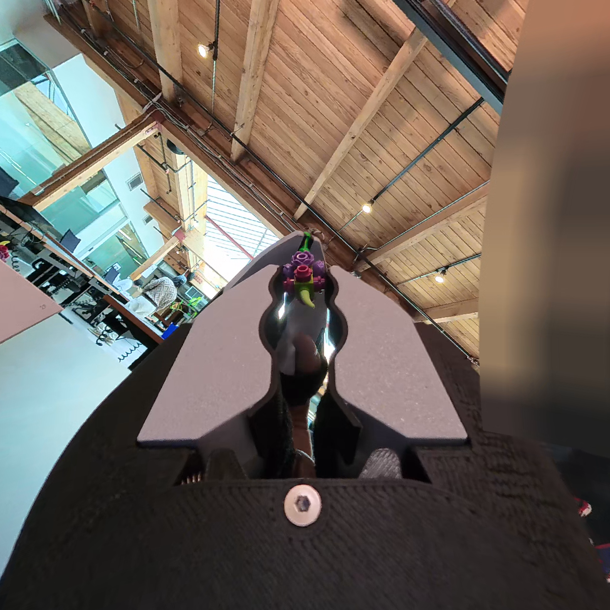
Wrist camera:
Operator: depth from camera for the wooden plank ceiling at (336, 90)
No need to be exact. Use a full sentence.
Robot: From where the picture was taken, the wooden plank ceiling at (336, 90) is about 2.9 meters away.
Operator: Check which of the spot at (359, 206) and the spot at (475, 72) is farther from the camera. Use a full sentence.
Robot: Seen from the camera, of the spot at (359, 206) and the spot at (475, 72) the further one is the spot at (359, 206).
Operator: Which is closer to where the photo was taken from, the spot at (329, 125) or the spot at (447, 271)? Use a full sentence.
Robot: Of the spot at (329, 125) and the spot at (447, 271), the one in front from the camera's view is the spot at (329, 125).
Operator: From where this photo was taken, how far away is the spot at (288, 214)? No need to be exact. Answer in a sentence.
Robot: The camera's distance to the spot at (288, 214) comes out to 4.6 meters.
